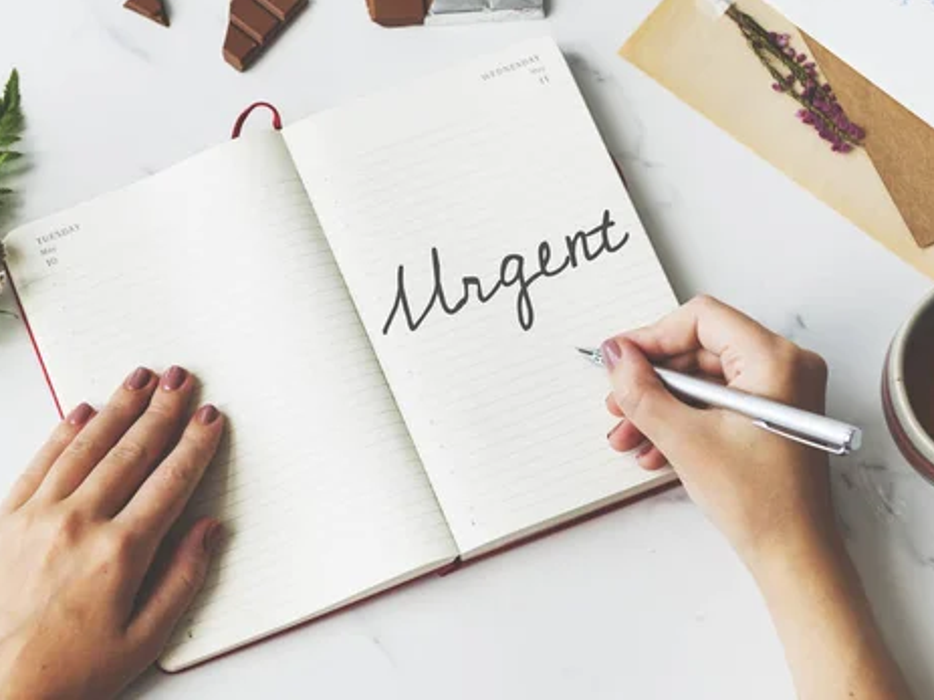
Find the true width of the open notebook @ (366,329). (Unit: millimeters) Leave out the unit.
277
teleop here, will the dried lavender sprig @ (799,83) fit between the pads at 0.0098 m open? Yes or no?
no
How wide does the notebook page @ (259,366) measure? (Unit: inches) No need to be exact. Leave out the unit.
5
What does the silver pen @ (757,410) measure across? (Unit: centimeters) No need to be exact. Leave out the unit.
1
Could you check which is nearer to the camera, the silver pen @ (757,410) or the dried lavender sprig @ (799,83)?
silver pen
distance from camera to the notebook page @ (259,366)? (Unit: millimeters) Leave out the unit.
826
